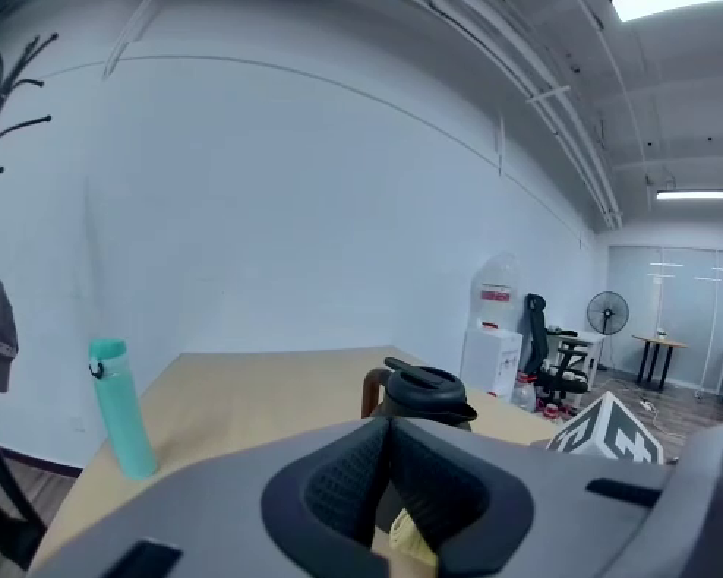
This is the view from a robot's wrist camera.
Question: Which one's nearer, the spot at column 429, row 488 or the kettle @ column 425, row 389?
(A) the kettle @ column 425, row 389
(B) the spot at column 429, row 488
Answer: B

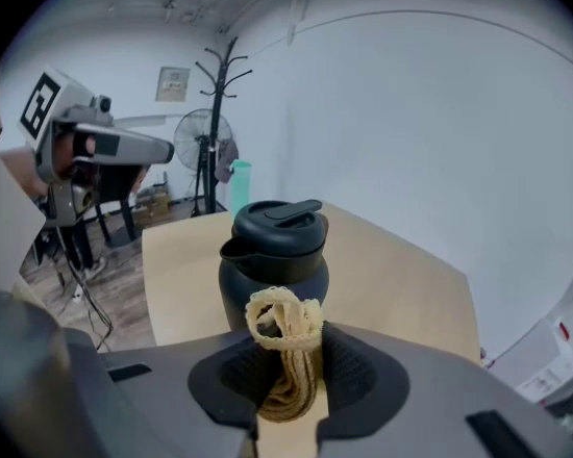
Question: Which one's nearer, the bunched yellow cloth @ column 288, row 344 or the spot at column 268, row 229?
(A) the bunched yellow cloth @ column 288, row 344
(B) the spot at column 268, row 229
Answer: A

